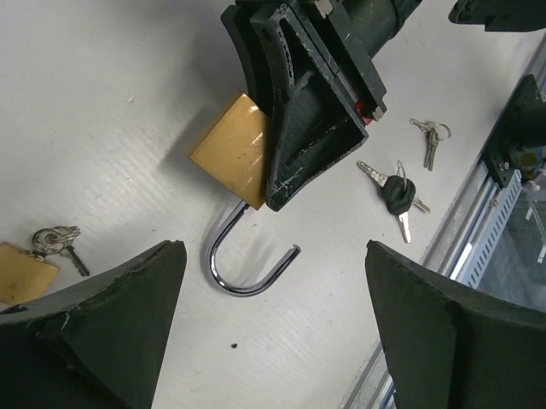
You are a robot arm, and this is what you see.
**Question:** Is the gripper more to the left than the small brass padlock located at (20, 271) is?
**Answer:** No.

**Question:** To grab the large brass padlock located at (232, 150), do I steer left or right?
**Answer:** Left.

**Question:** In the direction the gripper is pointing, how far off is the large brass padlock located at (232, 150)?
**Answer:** 75 millimeters.

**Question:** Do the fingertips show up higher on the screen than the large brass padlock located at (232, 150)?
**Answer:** No.

